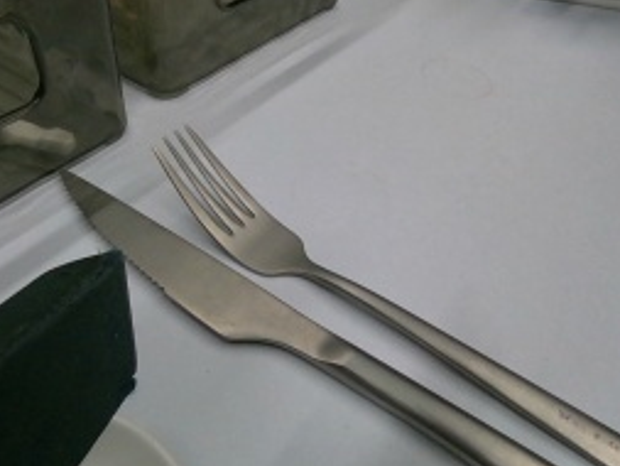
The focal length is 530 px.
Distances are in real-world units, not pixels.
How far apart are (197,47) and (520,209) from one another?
0.525 feet

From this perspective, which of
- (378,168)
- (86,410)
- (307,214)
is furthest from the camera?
(378,168)

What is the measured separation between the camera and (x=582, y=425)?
156mm

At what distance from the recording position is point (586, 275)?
0.659 ft

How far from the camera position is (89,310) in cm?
7.3

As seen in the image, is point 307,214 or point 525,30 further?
point 525,30

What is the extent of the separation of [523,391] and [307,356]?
0.225ft

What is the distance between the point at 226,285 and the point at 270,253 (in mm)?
21

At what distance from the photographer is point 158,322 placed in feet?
0.55

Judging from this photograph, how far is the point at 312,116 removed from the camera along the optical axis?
0.25m

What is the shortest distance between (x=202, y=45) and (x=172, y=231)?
0.10m

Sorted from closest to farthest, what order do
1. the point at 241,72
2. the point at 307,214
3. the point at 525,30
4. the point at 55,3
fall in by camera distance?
the point at 55,3, the point at 307,214, the point at 241,72, the point at 525,30

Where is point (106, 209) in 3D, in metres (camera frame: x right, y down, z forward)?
(-0.072, -0.008, 0.194)

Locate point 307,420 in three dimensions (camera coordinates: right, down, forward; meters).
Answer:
(-0.001, 0.054, 0.152)

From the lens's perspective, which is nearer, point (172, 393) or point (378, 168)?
point (172, 393)

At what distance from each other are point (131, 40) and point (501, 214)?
174mm

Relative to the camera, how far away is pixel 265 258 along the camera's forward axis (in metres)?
0.19

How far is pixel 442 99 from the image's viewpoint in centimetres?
27.4

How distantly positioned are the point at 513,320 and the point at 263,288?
0.289 feet

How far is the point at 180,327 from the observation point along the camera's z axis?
16.8 centimetres

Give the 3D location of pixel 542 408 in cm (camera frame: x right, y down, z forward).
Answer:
(7.2, 5.4, 15.9)

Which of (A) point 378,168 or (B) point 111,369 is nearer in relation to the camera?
(B) point 111,369

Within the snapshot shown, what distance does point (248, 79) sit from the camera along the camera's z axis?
26.5 centimetres
